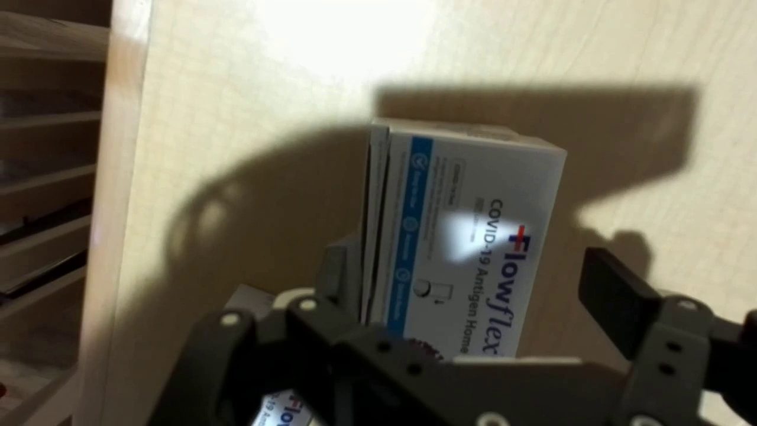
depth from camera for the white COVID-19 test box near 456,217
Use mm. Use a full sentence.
The white COVID-19 test box near 456,217 sits 158 millimeters from the camera.
